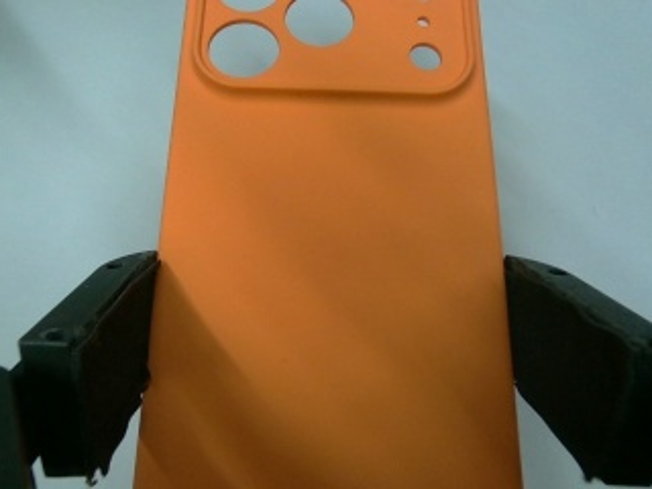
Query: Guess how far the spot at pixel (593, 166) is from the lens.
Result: 16.2 cm
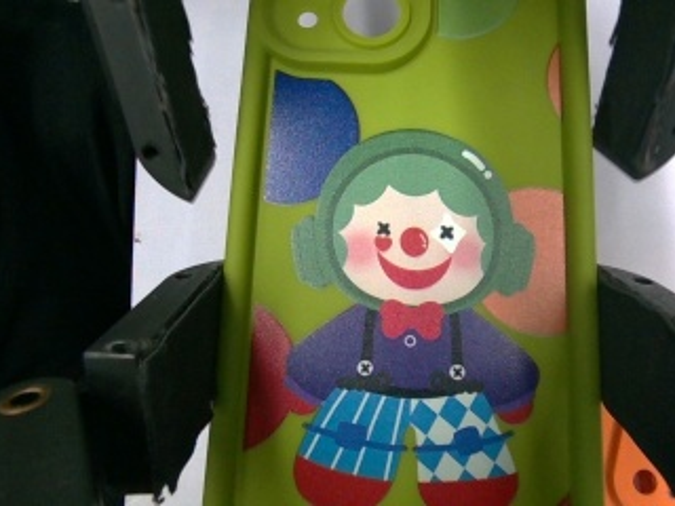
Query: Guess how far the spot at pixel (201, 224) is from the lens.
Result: 17.8 cm
